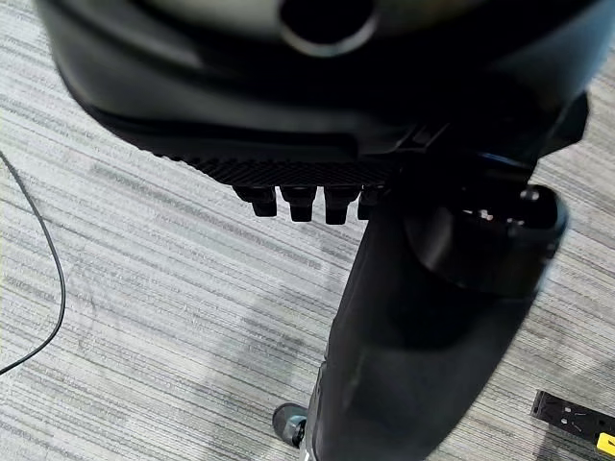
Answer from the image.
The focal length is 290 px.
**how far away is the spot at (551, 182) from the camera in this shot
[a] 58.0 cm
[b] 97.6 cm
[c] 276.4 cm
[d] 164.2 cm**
[a]

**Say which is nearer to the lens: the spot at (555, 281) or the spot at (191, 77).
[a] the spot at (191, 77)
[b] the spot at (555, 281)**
[a]

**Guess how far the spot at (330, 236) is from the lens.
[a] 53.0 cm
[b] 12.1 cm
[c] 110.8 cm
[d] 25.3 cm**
[a]

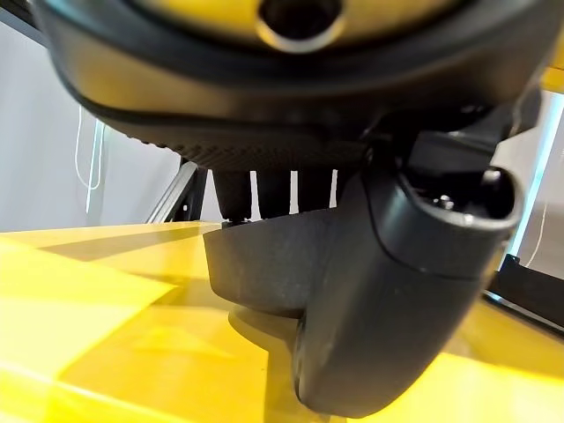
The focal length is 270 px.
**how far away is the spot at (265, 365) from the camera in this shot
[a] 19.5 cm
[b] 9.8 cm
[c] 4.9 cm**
[b]

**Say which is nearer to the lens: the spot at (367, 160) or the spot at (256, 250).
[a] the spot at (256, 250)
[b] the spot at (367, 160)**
[b]

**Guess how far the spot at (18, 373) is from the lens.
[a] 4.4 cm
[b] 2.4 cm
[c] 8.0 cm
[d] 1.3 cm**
[c]

